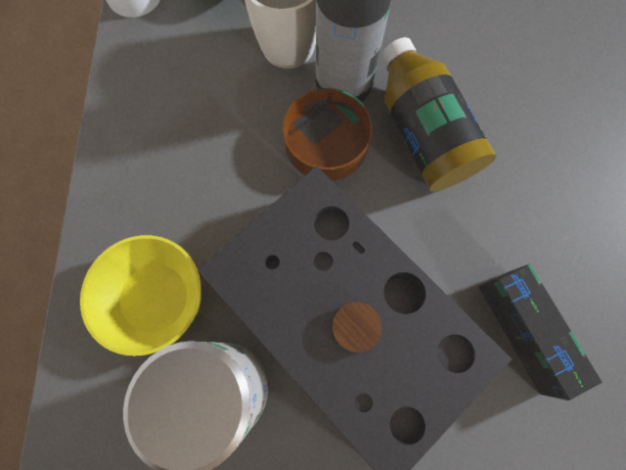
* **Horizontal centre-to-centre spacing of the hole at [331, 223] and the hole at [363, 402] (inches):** 5
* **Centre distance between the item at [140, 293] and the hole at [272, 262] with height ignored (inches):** 4
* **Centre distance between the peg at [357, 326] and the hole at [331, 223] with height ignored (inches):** 3
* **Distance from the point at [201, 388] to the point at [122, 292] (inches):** 6
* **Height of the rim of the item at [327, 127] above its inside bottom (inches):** 1
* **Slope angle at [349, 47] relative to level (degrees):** 90
